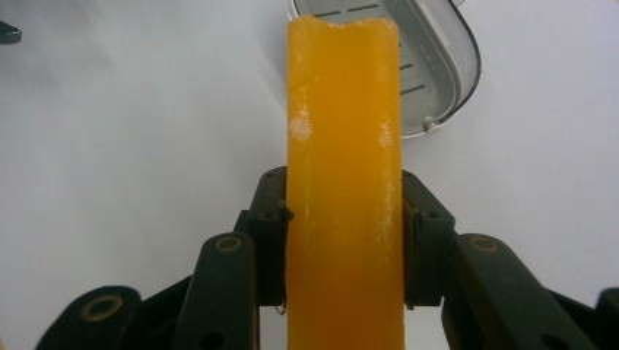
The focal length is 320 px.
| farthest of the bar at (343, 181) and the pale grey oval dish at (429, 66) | The pale grey oval dish |
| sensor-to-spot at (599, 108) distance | 0.232 m |
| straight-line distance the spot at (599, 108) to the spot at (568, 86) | 0.026 m |
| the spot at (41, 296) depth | 0.203 m |
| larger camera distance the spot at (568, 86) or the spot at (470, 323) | The spot at (568, 86) |
